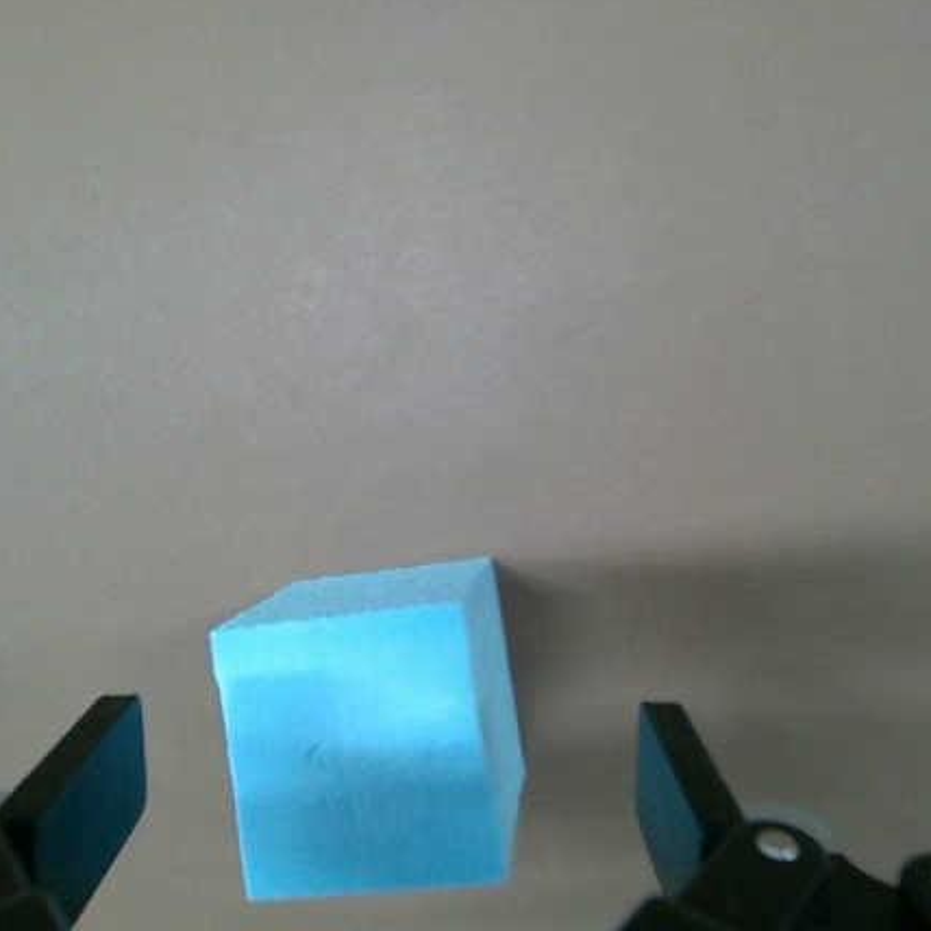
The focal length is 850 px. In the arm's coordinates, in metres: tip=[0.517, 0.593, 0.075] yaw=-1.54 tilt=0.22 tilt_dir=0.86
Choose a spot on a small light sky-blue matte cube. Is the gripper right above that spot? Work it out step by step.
Small light sky-blue matte cube: pixel (368, 703)
Going straight down, the gripper lands at: (414, 695)
Gap right in the picture ~ -0.010 m
Gap up in the picture ~ -0.003 m
Picture right, in the arm's axes = (cos(yaw), sin(yaw)) = (cos(-1.54), sin(-1.54)) = (0.031, -1.000)
Picture up, in the arm's axes = (-sin(yaw), cos(yaw)) = (1.000, 0.031)
Move = gap right * picture right + gap up * picture up = -0.010 * (0.031, -1.000) + (-0.003) * (1.000, 0.031) = (-0.003, 0.010) m
Target = tip + move = (0.517, 0.593) + (-0.003, 0.010) = (0.514, 0.603) m
Distance to move = sqrt((-0.003)**2 + 0.010**2) = 0.010 m
Lined up (within 0.02 m)? 0.010 < 0.02, so yes
